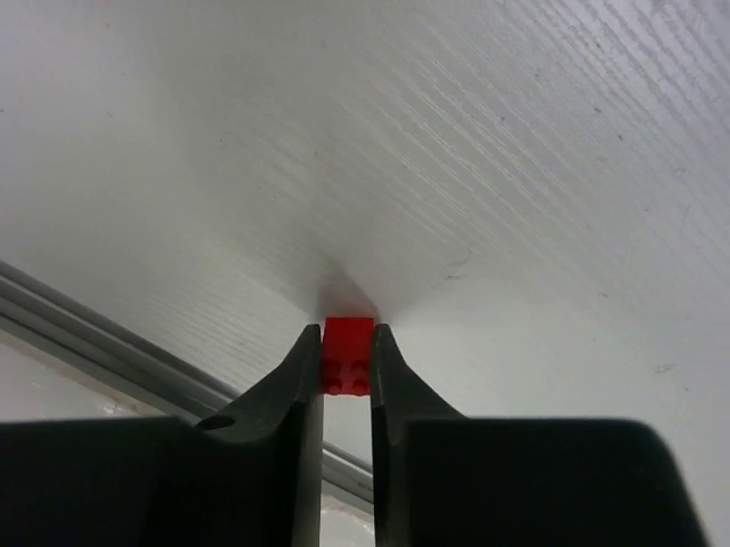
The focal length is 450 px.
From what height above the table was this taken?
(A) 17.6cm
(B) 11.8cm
(B)
